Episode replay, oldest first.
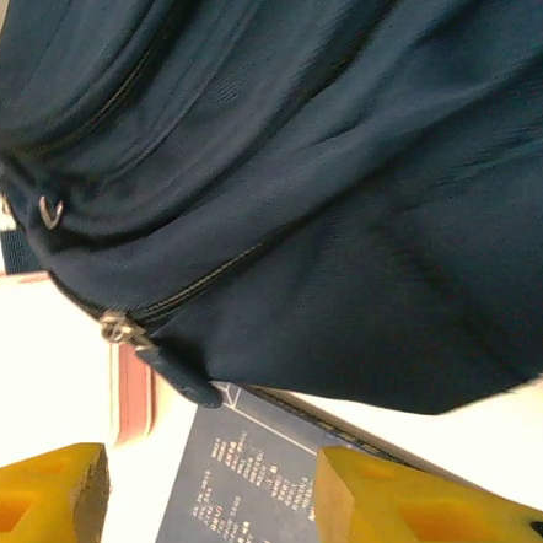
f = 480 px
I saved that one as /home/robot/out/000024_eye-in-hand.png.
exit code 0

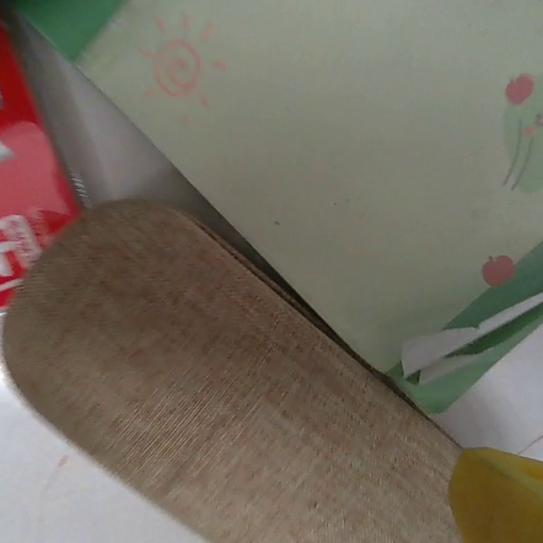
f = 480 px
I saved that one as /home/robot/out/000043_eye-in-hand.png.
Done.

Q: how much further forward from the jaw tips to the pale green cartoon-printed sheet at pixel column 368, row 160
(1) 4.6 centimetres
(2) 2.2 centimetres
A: 1
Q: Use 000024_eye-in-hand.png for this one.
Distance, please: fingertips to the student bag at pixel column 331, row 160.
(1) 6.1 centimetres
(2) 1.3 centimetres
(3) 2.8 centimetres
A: 1
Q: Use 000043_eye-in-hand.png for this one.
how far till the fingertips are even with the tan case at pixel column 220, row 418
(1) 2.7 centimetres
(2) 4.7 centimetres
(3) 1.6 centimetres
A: 3
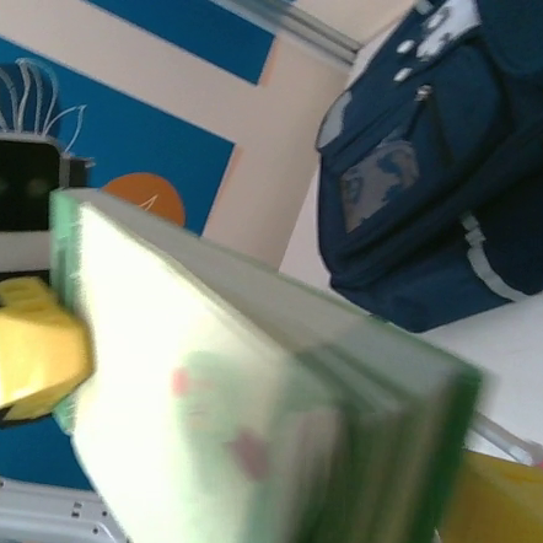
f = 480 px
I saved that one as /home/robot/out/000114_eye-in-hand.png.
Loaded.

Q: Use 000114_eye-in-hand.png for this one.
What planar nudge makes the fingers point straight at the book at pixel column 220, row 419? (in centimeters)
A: 0.1 centimetres to the right, 1.1 centimetres up.
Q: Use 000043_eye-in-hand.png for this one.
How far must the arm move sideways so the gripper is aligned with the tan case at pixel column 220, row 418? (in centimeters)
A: 0.2 centimetres to the right.
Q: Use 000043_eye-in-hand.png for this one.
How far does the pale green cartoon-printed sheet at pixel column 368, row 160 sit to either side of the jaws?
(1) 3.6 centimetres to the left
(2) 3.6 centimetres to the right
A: 2
